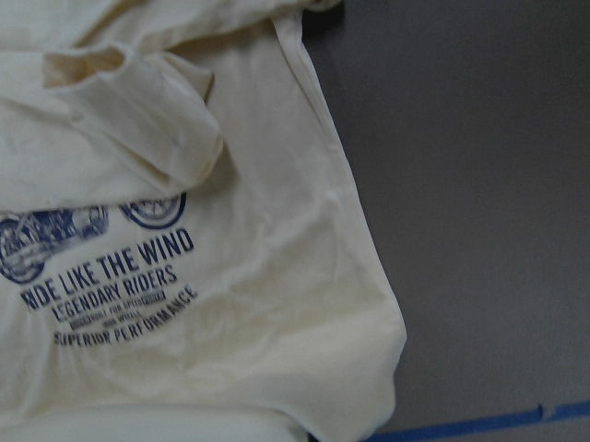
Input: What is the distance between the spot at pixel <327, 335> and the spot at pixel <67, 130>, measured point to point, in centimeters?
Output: 22.2
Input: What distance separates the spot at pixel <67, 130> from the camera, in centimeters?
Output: 28.9
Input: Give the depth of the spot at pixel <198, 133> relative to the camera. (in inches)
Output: 10.1
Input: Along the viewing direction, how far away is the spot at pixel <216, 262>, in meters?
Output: 0.288
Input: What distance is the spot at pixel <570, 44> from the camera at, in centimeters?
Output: 22.0
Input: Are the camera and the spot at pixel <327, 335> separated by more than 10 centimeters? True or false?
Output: true
